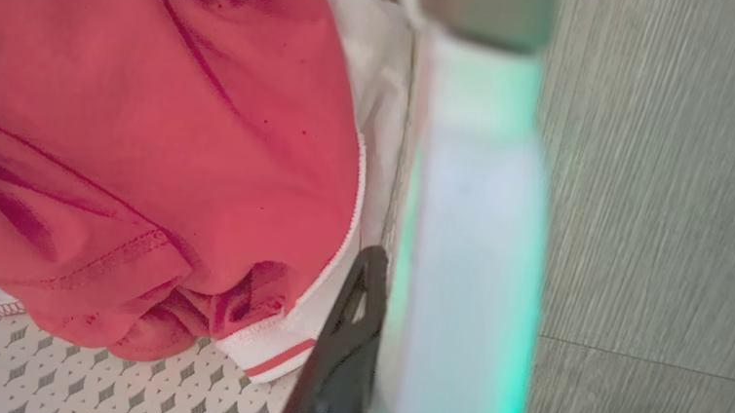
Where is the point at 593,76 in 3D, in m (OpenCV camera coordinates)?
(0.085, -0.049, 0.174)

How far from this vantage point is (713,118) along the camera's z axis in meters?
0.17

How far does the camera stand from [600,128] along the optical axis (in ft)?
0.59

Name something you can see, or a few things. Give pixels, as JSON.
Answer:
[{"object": "white handle", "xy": [465, 241]}]

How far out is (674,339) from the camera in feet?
0.64

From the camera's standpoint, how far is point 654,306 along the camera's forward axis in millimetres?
192

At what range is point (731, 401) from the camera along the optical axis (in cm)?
19.5

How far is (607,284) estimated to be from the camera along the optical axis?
195mm

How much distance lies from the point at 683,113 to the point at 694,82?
12 mm

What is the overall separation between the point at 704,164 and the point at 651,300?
0.193ft

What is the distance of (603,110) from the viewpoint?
0.578 ft

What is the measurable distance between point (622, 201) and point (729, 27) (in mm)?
71

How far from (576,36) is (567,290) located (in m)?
0.10

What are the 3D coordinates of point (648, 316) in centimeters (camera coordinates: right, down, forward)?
(11.6, 4.5, 19.4)

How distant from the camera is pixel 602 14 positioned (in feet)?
0.54
